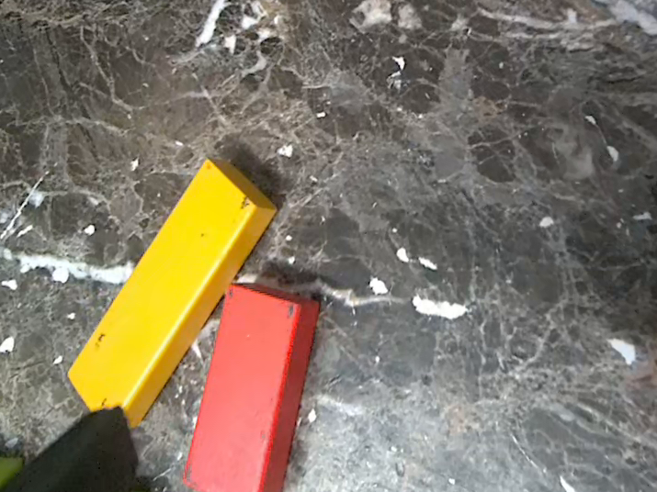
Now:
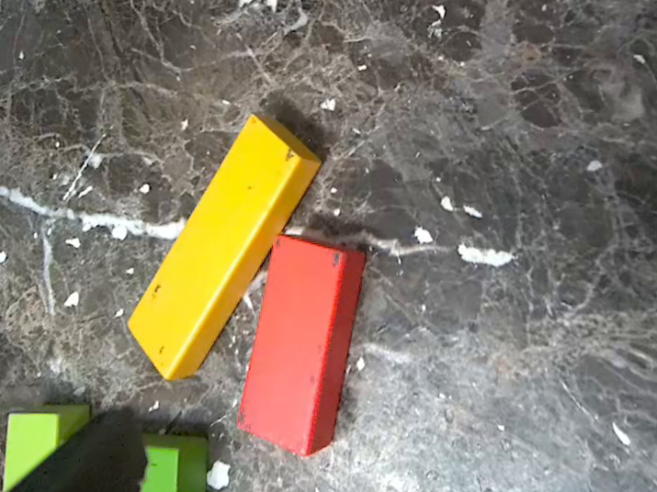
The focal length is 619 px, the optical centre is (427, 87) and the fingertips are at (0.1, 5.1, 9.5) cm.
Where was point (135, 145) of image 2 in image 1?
[81, 184]
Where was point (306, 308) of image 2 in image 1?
[258, 358]
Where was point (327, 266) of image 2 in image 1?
[281, 315]
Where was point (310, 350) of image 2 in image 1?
[262, 401]
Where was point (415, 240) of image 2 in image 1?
[370, 291]
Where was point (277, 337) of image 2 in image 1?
[227, 387]
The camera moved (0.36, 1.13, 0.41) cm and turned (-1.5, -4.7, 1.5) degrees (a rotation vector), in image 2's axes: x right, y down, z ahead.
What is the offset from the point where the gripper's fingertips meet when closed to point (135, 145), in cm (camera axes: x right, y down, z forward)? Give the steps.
Match in image 1: (81, 184)
Lens distortion: small, but non-square pixels can throw off triangulation
Estimated depth ≈ 27.0 cm
Right of the camera ≈ -12.8 cm
Down from the camera ≈ 2.3 cm
Offset = (right, down, depth) − fingertips = (-12.8, 2.3, 27.0) − (0.1, 5.1, 9.5) = (-12.9, -2.8, 17.5) cm
Between the fingers? no
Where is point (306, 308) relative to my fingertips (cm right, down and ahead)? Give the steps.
Match in image 1: (258, 358)
Lens distortion: small, but non-square pixels can throw off triangulation
Estimated depth ≈ 20.5 cm
Right of the camera ≈ -4.0 cm
Down from the camera ≈ 6.8 cm
Offset = (right, down, depth) − fingertips = (-4.0, 6.8, 20.5) − (0.1, 5.1, 9.5) = (-4.1, 1.7, 11.0) cm
Between the fingers? no
